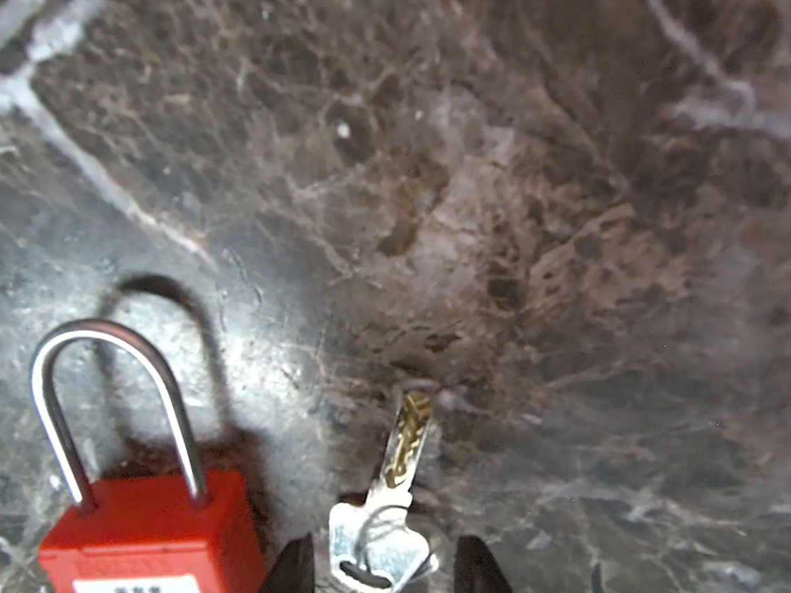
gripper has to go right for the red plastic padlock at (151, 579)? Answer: no
